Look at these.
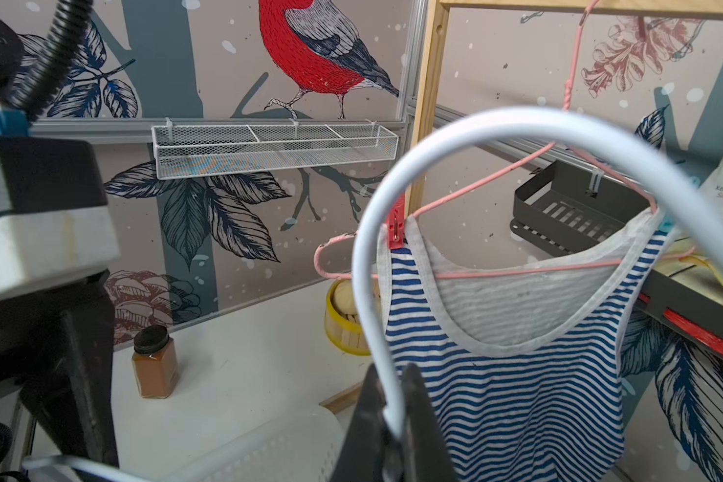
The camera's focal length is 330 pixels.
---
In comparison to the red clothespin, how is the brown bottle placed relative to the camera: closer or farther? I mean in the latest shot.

farther

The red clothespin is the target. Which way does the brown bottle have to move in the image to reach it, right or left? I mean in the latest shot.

right

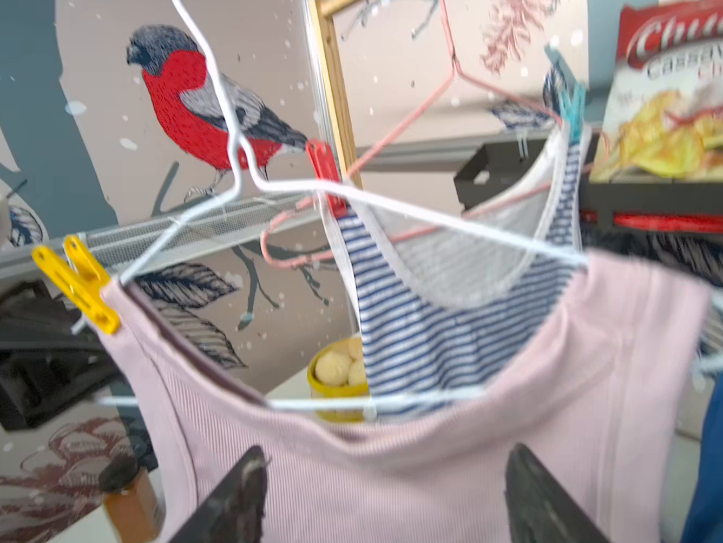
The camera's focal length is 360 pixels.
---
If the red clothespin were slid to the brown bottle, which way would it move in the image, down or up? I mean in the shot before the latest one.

down

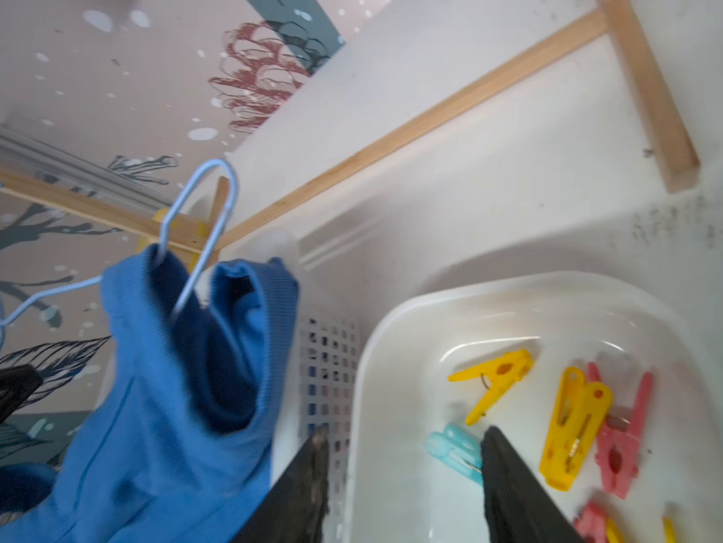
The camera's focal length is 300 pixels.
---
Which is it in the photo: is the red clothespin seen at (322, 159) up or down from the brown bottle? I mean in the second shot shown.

up

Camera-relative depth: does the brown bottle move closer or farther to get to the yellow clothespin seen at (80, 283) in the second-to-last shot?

closer

